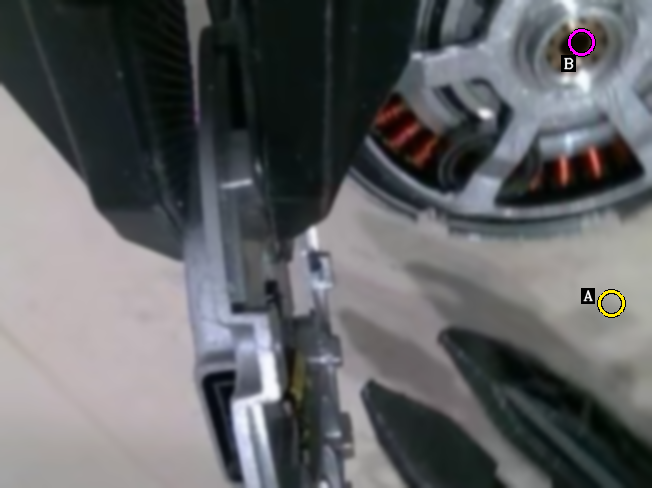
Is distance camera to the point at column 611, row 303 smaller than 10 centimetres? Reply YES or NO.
NO
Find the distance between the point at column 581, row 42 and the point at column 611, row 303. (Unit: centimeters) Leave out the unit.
11
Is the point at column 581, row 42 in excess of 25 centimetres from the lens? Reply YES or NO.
NO
